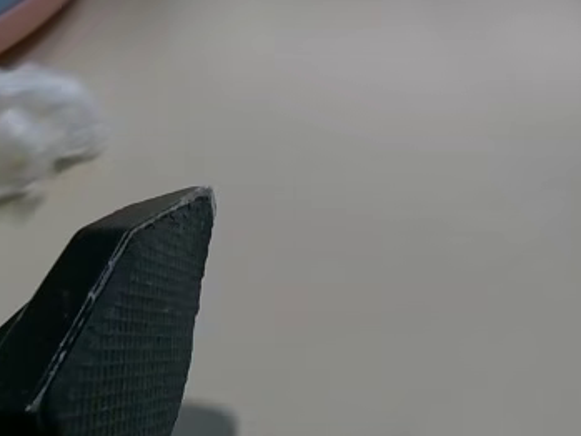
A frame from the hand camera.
Find out if the spot at pixel (30, 237) is farther than 5 inches from the camera
yes
In this picture, how far from the camera is the spot at pixel (50, 37)?
about 10.5 inches
How far away from the viewer does the spot at pixel (57, 54) sit?
about 10.3 inches
So how far away from us is the spot at pixel (97, 235) in this picture?
about 3.1 inches
How much farther from the camera is the spot at pixel (105, 110) than the spot at pixel (132, 298)?
about 6.5 inches
